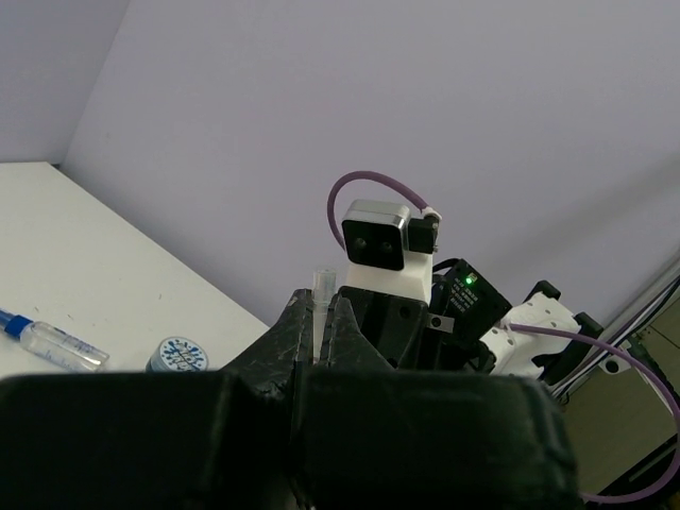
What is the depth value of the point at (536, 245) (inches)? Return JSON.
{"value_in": 28}
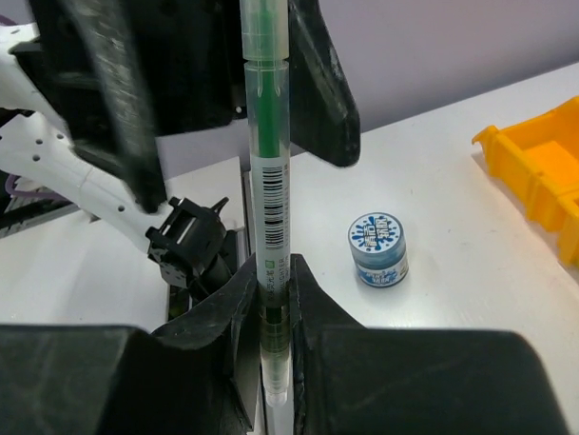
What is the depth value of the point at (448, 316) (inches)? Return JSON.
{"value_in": 16}
